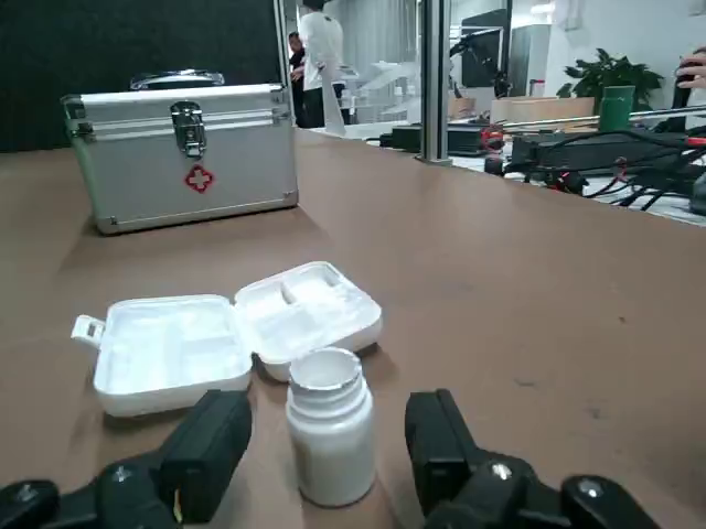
The medicine bottle is approximately 1.2 inches in width.
Physically, the medicine bottle is about 2.4 inches in length.
Looking through the camera, the medicine bottle is about 5.9 inches away.
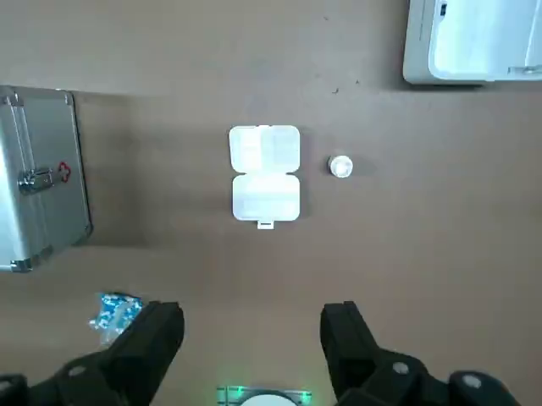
The small white medicine bottle is approximately 1.5 inches in width.
Looking through the camera, the white medicine box is about 21.0 inches away.
